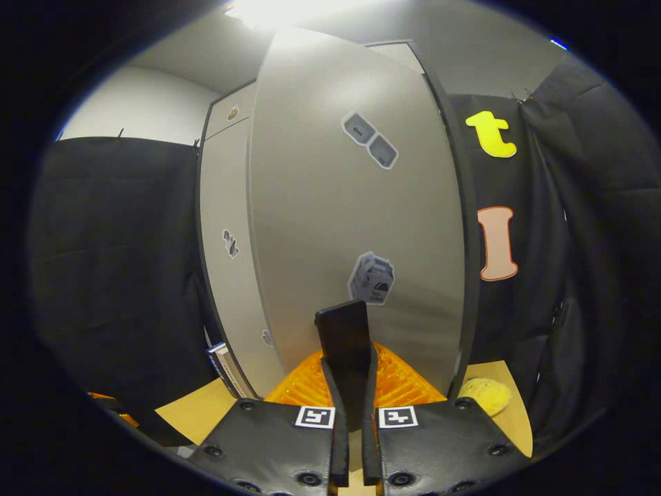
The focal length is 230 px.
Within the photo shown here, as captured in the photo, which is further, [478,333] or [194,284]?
[194,284]

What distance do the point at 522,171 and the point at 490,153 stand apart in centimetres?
16.7

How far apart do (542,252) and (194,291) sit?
1.712m

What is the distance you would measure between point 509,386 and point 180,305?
1.638 meters

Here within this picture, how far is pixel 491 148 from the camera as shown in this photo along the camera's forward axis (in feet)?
2.090

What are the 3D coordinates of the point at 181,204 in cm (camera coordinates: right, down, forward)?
(-91.0, -30.0, 109.0)

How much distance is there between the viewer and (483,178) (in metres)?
0.661

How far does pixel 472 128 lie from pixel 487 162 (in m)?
0.198

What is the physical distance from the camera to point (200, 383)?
992mm

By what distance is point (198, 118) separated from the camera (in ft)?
5.713

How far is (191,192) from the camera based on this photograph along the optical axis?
3.626 feet

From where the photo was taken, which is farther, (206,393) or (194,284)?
(194,284)

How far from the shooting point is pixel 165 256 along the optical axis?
105.2 cm

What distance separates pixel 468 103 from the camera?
65.6 cm

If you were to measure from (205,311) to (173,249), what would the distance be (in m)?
0.444

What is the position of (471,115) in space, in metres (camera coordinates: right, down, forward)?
(0.599, -0.683, 0.656)

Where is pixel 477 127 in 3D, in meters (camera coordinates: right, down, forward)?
(0.605, -0.598, 0.652)

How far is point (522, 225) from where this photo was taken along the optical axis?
2.010ft

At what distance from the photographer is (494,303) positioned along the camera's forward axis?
0.667m

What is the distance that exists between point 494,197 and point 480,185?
0.254 feet
